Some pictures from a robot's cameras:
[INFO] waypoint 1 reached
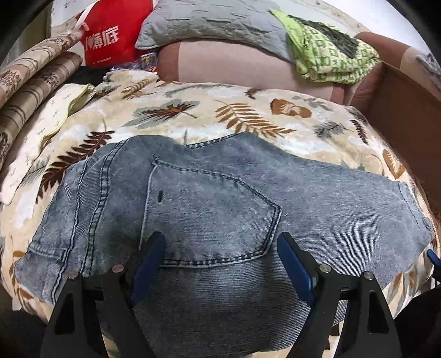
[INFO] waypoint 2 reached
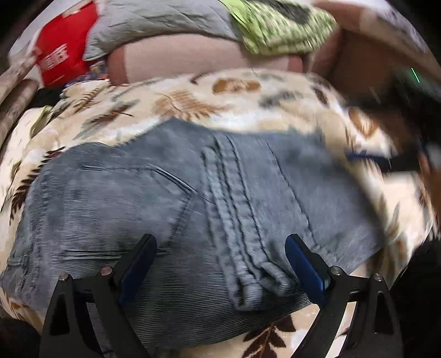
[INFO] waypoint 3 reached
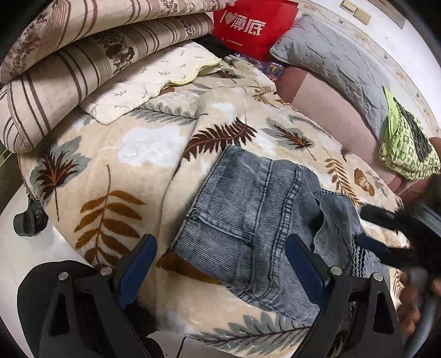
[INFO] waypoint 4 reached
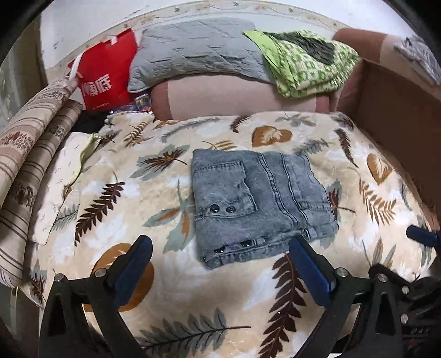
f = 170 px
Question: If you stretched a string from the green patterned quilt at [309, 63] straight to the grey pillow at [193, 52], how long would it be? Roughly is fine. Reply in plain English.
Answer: It comes to 44 cm.

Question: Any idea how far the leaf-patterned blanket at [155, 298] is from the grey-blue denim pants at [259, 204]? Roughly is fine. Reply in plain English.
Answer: Approximately 21 cm.

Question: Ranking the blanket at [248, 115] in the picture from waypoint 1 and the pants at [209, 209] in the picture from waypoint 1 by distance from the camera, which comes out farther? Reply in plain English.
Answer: The blanket is further.

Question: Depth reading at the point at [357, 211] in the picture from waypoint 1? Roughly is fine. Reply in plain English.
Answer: About 17 cm from the camera.

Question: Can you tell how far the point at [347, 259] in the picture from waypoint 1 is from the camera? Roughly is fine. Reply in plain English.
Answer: Approximately 13 cm.

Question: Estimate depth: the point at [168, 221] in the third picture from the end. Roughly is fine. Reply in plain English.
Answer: The depth is 14 cm.

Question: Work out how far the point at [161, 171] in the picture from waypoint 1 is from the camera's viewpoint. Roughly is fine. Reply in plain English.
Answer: About 16 cm from the camera.

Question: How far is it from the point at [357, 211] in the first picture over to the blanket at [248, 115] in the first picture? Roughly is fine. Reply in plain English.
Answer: It comes to 27 cm.

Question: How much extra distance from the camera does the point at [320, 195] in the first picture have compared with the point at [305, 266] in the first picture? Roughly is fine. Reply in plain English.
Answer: 11 cm farther.

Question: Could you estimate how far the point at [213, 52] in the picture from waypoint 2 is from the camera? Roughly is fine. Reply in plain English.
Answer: It's roughly 46 cm from the lens.

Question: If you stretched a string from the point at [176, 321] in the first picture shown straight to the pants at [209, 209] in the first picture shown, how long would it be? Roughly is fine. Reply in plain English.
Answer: Just about 10 cm.

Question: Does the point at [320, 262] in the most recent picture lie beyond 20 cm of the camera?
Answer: No.

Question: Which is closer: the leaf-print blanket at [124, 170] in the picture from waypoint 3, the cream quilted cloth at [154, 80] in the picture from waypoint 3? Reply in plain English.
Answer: I'd say the leaf-print blanket.

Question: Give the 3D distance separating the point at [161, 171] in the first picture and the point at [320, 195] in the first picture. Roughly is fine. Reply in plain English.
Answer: roughly 18 cm

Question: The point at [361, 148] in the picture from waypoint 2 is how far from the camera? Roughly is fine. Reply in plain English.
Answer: The camera is 24 cm from the point at [361, 148] in the picture from waypoint 2.

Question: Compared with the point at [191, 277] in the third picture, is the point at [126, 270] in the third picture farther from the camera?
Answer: No.

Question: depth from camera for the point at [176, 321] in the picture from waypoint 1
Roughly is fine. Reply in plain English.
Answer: About 8 cm from the camera.

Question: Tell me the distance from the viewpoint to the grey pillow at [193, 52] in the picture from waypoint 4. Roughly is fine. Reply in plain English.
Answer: About 48 cm from the camera.

